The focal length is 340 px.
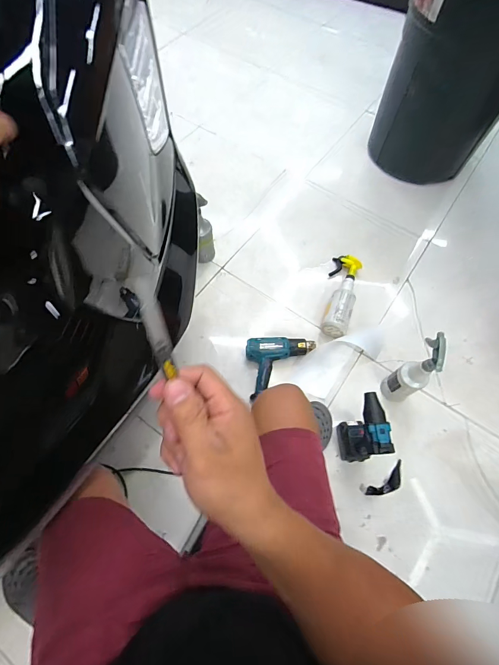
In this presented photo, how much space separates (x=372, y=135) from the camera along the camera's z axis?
4.861 ft

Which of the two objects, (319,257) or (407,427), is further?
(319,257)

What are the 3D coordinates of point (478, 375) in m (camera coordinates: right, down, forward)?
(0.755, 0.142, 1.123)

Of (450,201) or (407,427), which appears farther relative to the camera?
(450,201)

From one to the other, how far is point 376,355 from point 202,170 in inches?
43.08

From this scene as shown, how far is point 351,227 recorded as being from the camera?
1.465 metres

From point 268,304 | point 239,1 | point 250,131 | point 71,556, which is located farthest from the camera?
point 239,1

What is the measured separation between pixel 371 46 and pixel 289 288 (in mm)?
1525

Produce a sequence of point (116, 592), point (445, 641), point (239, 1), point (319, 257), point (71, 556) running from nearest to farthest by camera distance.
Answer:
point (445, 641), point (116, 592), point (71, 556), point (319, 257), point (239, 1)

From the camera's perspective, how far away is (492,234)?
4.367 ft

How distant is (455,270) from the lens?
1408 millimetres

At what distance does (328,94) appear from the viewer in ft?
5.890

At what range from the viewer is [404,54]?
1.194 meters

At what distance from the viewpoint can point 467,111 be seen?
1208mm

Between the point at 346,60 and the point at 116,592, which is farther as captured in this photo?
the point at 346,60

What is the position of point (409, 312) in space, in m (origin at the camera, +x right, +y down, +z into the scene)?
(0.558, -0.069, 1.187)

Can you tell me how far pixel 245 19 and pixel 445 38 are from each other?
4.791 ft

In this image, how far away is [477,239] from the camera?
1356 mm

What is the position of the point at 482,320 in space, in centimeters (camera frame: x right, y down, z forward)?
(89.5, -4.5, 131.2)

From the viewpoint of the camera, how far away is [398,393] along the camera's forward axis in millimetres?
1012

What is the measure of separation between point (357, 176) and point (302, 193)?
10.75 inches

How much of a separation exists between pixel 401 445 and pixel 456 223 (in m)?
0.965

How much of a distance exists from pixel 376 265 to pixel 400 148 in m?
0.545
